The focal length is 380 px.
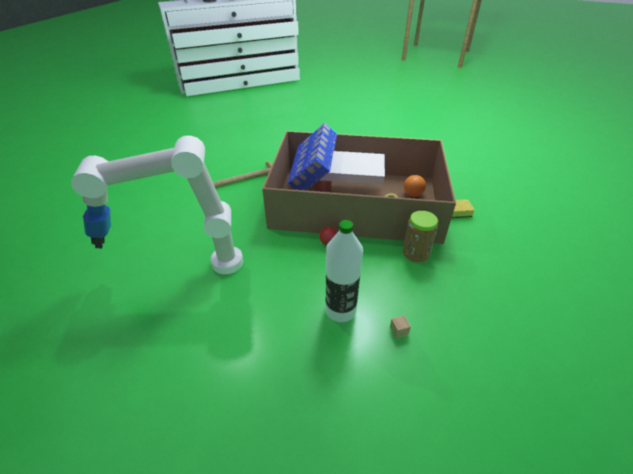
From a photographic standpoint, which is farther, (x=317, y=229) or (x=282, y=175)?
(x=282, y=175)

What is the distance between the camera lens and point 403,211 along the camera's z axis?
1194 mm

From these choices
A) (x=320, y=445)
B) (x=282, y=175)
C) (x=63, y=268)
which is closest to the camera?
(x=320, y=445)

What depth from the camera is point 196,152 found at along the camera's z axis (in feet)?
2.96

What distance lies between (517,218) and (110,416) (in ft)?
4.48

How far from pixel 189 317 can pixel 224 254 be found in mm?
205

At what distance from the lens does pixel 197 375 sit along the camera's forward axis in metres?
0.92

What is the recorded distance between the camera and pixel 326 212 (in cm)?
123.9

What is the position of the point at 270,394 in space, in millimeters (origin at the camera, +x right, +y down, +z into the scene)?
(-108, 367, 885)

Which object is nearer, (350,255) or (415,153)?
(350,255)

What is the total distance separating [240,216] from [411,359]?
0.76m

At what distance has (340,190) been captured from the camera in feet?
4.87

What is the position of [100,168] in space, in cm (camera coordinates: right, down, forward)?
(-51.9, -16.4, 91.2)

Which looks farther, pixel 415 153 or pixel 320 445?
pixel 415 153

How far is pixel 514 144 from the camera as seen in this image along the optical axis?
5.758ft

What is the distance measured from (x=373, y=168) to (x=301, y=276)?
19.24 inches

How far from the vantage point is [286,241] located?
1275mm

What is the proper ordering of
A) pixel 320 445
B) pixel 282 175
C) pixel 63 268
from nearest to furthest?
pixel 320 445 < pixel 63 268 < pixel 282 175

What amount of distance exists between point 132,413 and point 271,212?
68.7cm

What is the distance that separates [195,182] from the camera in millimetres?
956

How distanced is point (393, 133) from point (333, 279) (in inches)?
44.97

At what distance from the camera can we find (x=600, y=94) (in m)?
2.19

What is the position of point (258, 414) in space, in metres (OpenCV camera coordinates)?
(-0.130, 0.398, 0.851)
